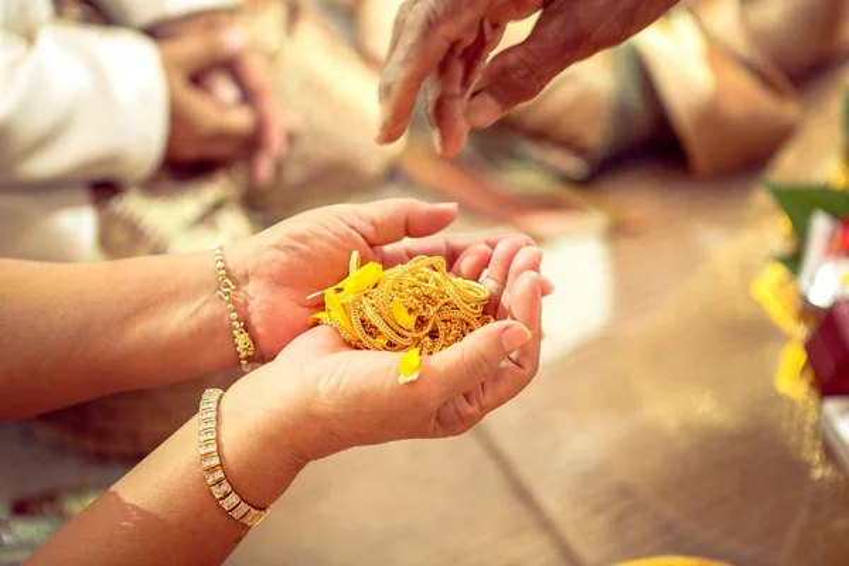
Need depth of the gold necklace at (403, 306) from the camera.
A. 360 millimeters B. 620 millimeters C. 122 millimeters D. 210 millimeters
B
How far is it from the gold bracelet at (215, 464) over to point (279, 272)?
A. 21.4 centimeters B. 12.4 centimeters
B
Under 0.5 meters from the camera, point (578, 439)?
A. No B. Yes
A
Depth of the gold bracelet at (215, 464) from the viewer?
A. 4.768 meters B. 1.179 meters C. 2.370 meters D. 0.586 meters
D
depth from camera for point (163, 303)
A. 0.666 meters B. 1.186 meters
A
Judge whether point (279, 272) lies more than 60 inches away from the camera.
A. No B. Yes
A
